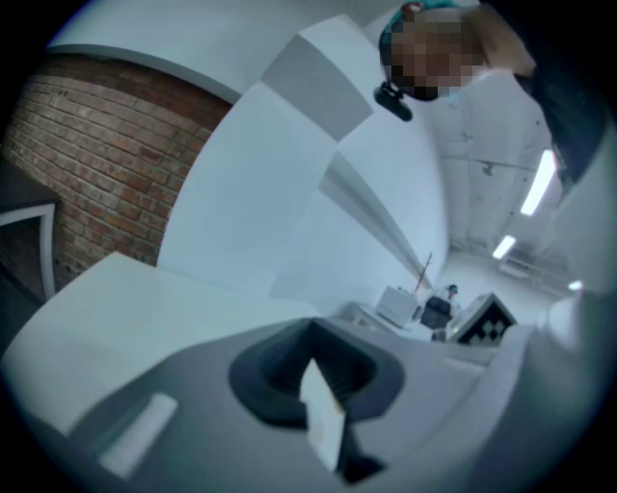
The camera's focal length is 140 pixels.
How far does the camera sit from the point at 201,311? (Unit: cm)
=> 30 cm.
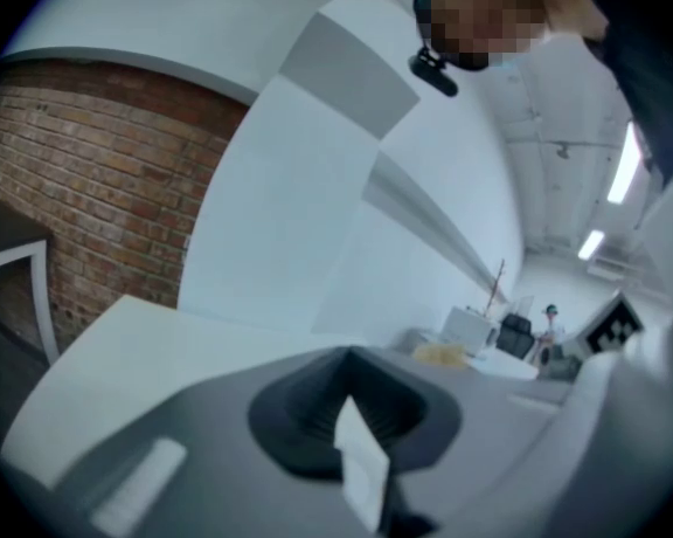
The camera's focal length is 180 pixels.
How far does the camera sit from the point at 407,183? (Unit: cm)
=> 70 cm.
